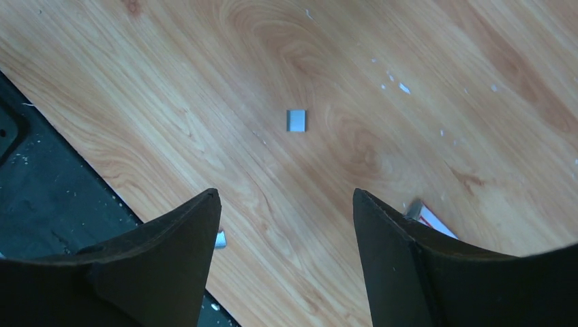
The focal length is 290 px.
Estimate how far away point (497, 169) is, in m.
0.189
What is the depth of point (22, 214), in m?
0.243
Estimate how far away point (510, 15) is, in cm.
17.5
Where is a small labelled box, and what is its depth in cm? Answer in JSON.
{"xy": [296, 115], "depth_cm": 20.1}
